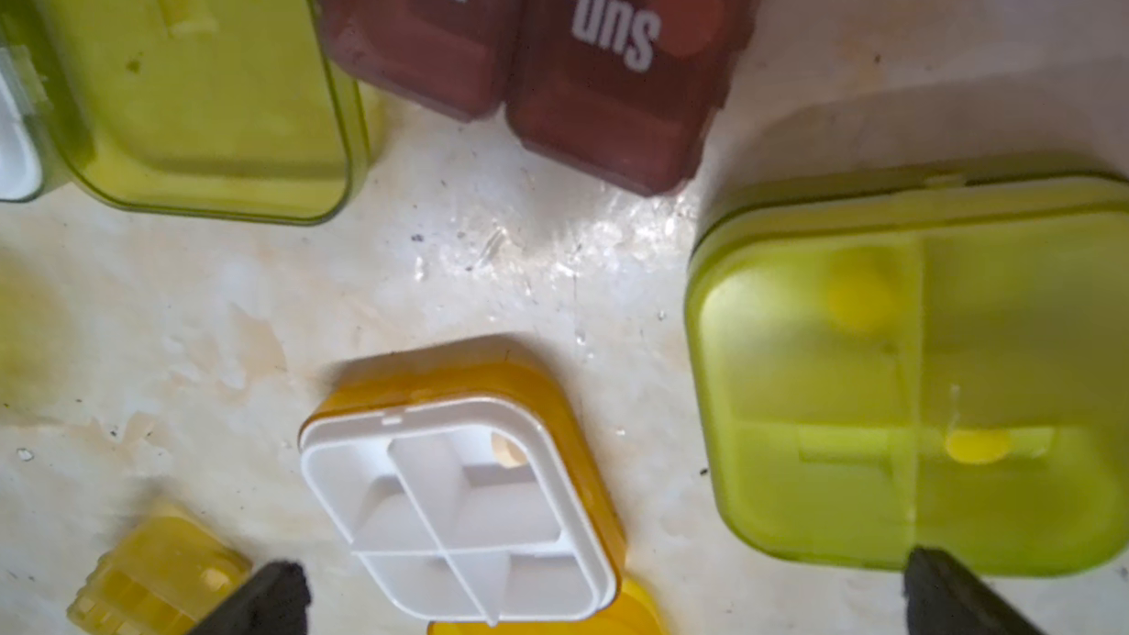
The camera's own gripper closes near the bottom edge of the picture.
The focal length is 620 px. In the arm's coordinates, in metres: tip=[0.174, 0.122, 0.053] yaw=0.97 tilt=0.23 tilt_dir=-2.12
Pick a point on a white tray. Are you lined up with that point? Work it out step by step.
White tray: pixel (468, 530)
Spot straight below the gripper: (650, 397)
Error right in the image ≈ -0.039 m
Error up in the image ≈ -0.030 m
Image right, in the arm's axes = (cos(yaw), sin(yaw)) = (cos(0.97), sin(0.97)) = (0.565, 0.825)
Image up, in the arm's axes = (-sin(yaw), cos(yaw)) = (-0.825, 0.565)
Move = error right * image right + error up * image up = -0.039 * (0.565, 0.825) + (-0.030) * (-0.825, 0.565) = (0.003, -0.049) m
New position = tip + move = (0.174, 0.122) + (0.003, -0.049) = (0.177, 0.073) m
Distance to move = sqrt(0.003^2 + (-0.049)^2) = 0.049 m
Lined up (within 0.02 m)? 0.049 >= 0.02, so no
